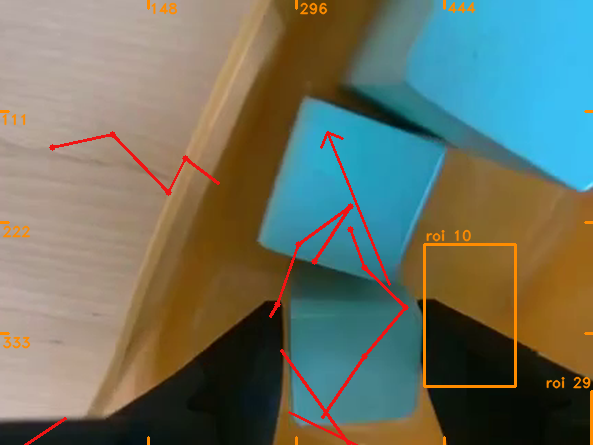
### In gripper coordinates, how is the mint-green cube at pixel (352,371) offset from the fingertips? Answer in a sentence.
Getting the fingertips onto the mint-green cube at pixel (352,371) requires moving 2 millimeters left, 5 millimeters down and 15 millimeters back.

